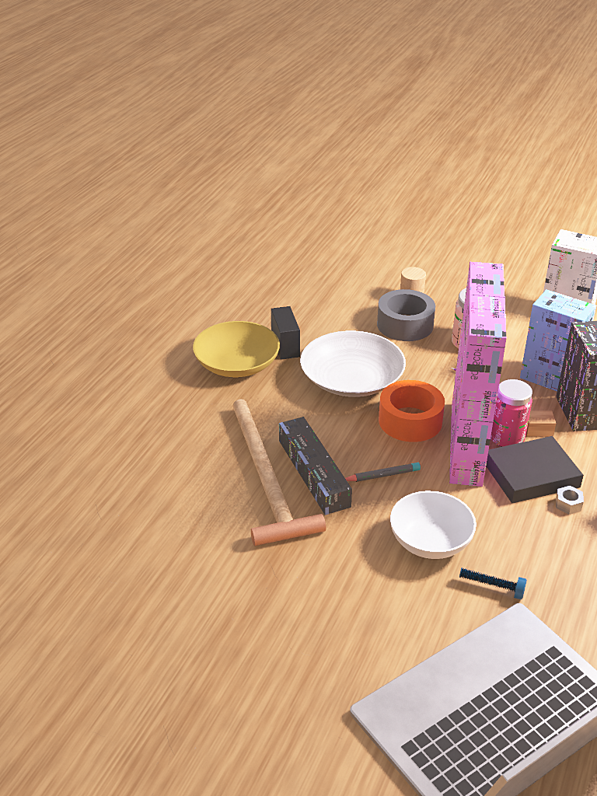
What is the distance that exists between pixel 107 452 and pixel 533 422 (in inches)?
28.03

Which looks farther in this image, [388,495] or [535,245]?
[535,245]

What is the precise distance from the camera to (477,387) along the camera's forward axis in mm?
1466

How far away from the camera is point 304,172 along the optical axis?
247.3 centimetres

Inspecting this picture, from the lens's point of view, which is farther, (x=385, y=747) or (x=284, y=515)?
(x=284, y=515)

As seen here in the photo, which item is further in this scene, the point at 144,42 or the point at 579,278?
the point at 144,42

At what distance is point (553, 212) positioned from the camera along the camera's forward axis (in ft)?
7.59

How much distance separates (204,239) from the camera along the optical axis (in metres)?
2.21

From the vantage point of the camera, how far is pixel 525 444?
5.325 ft

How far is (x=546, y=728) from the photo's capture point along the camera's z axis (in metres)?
1.23

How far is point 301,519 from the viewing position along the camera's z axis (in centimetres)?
149.0

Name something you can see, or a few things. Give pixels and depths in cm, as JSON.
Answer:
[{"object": "bowl", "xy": [236, 348], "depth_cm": 187.4}]

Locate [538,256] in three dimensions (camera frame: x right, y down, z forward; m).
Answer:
(0.520, -0.307, 2.156)

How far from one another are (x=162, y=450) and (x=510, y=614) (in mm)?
627

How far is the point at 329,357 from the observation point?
6.034ft

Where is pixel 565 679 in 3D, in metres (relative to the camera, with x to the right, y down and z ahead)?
(0.344, 0.363, 1.283)

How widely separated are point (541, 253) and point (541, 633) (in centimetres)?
105.5

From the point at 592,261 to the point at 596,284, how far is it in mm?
59
